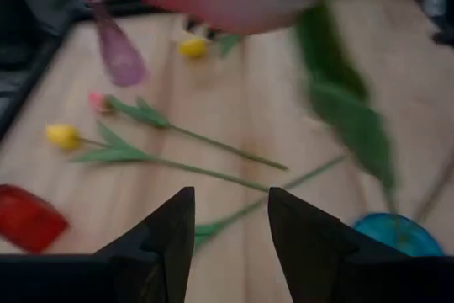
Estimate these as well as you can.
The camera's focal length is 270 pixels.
distance camera the green flower stem seen at [224, 146]
=> The depth is 37.8cm.
Which lies at the greater depth: the yellow tulip seen at [61, 133] or the red vase seen at [20, 215]?
=> Probably the yellow tulip.
The yellow tulip seen at [61, 133]: how wide?
=> Maybe 4.6cm.
